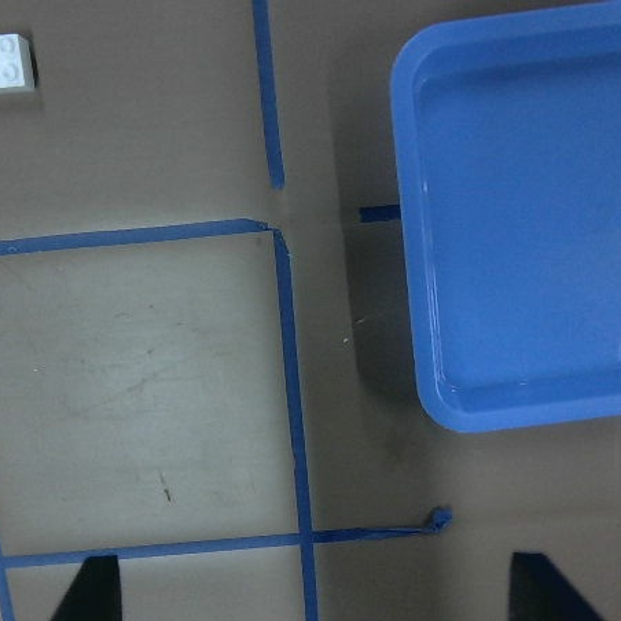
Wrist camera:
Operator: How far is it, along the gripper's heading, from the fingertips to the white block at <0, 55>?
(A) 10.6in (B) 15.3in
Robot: (A)
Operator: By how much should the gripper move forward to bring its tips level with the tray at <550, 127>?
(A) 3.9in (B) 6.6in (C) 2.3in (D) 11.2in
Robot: (D)
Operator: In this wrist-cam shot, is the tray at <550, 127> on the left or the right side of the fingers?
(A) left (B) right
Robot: (B)
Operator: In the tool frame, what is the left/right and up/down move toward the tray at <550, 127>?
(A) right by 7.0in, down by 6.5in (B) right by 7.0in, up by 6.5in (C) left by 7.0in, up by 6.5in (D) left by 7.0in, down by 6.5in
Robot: (B)
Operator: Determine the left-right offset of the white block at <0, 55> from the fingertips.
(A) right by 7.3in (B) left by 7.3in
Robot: (B)
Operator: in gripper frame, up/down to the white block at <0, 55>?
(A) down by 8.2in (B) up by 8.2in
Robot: (B)
